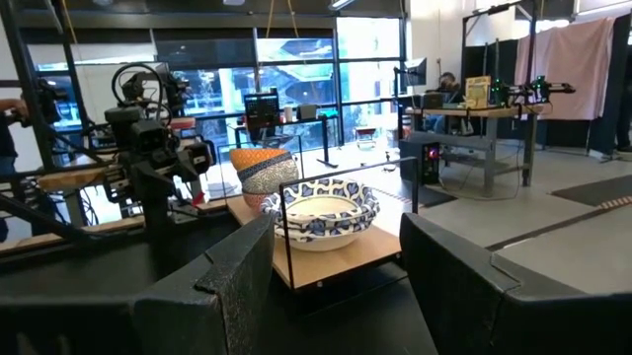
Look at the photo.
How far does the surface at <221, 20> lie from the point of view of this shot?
421.6 centimeters.
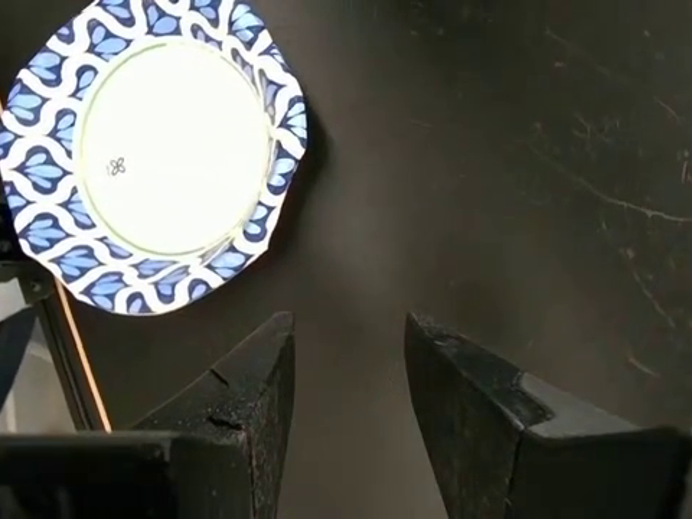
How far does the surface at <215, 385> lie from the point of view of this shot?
6.9 centimeters.
